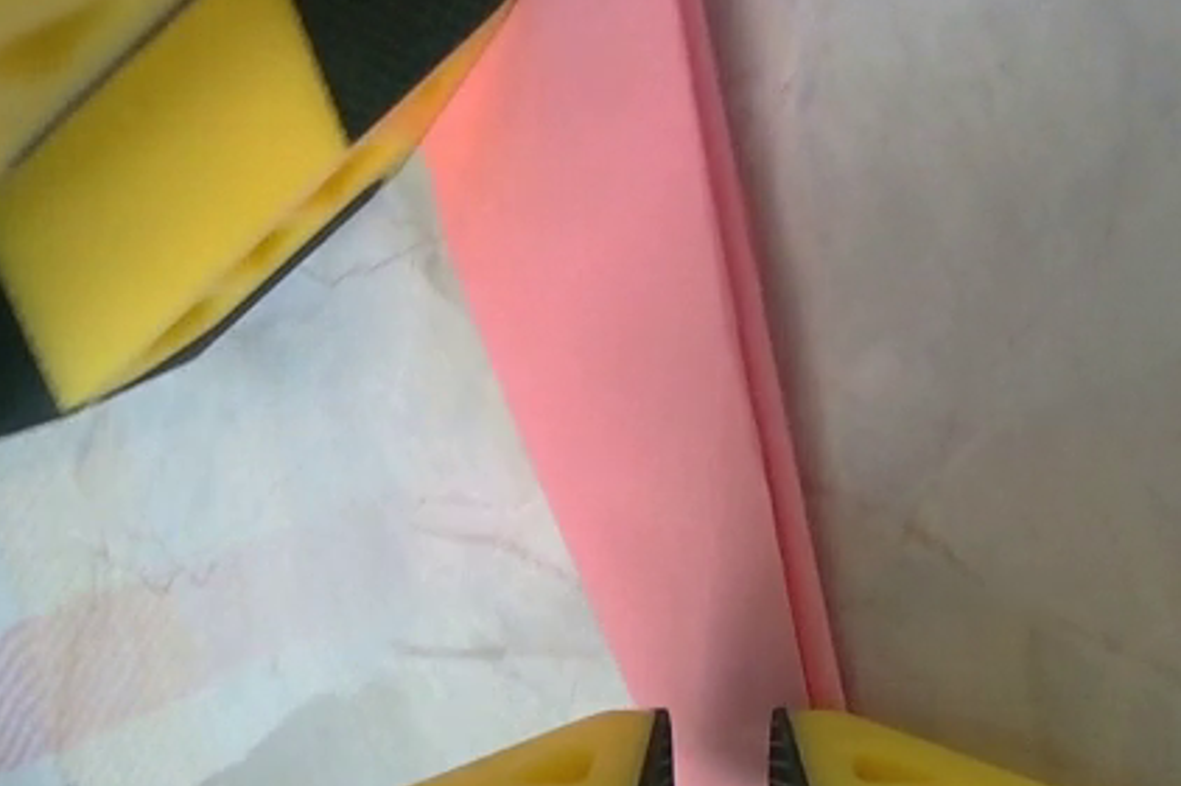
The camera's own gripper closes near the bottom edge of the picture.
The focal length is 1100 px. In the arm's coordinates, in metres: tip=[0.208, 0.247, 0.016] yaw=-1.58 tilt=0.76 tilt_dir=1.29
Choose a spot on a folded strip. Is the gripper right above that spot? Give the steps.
Folded strip: at (617, 267)
Spot straight below the gripper: (776, 726)
Error right in the picture ≈ -0.018 m
Error up in the picture ≈ 0.040 m
Picture right, in the arm's axes = (cos(yaw), sin(yaw)) = (cos(-1.58), sin(-1.58)) = (-0.009, -1.000)
Picture up, in the arm's axes = (-sin(yaw), cos(yaw)) = (1.000, -0.009)
Move = error right · picture right + error up · picture up = -0.018 · (-0.009, -1.000) + 0.040 · (1.000, -0.009) = (0.040, 0.018) m
New position = tip + move = (0.208, 0.247) + (0.040, 0.018) = (0.248, 0.265) m
Distance to move = √(0.040² + 0.018²) = 0.044 m
Lined up (within 0.02 m)? 0.044 ≥ 0.02, so no
